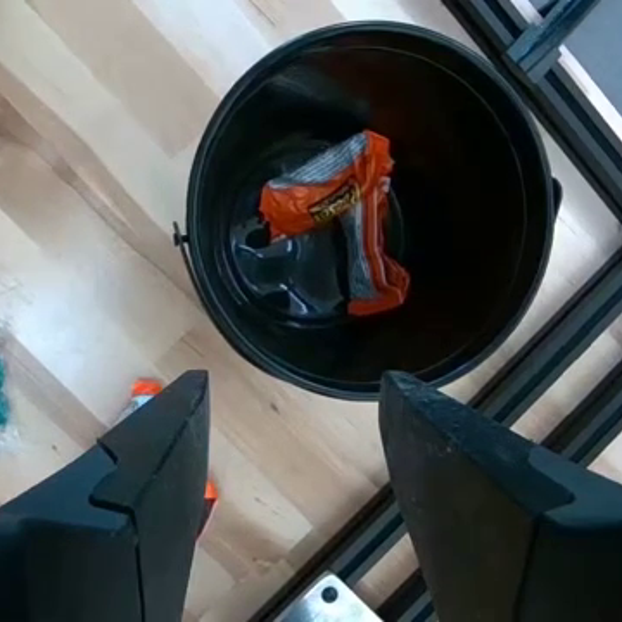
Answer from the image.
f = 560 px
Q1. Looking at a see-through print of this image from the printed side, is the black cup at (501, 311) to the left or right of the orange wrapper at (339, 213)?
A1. right

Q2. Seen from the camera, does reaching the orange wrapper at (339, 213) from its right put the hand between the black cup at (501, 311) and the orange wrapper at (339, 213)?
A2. yes

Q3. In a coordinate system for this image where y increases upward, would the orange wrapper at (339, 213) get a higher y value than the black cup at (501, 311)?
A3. yes

